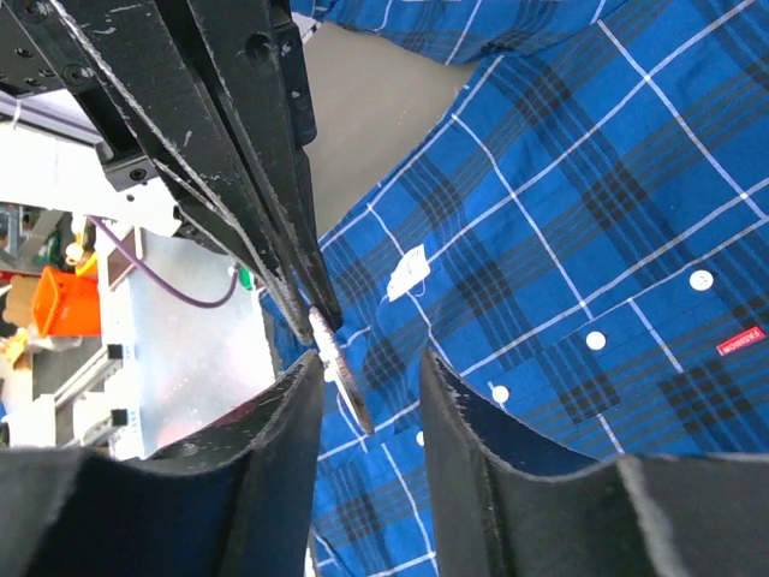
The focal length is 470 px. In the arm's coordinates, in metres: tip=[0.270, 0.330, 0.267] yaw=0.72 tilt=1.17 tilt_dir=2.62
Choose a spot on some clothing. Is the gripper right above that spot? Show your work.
Clothing: at (594, 171)
Spot straight below the gripper: (372, 356)
Error right in the picture ~ 0.020 m
Error up in the picture ~ 0.147 m
Picture right, in the arm's axes = (cos(yaw), sin(yaw)) = (cos(0.72), sin(0.72)) = (0.752, 0.659)
Picture up, in the arm's axes = (-sin(yaw), cos(yaw)) = (-0.659, 0.752)
Move = error right * picture right + error up * picture up = 0.020 * (0.752, 0.659) + 0.147 * (-0.659, 0.752) = (-0.082, 0.124) m
Target = tip + move = (0.270, 0.330) + (-0.082, 0.124) = (0.188, 0.454) m
Distance to move = sqrt((-0.082)**2 + 0.124**2) = 0.149 m
Lined up (within 0.02 m)? 0.149 >= 0.02, so no
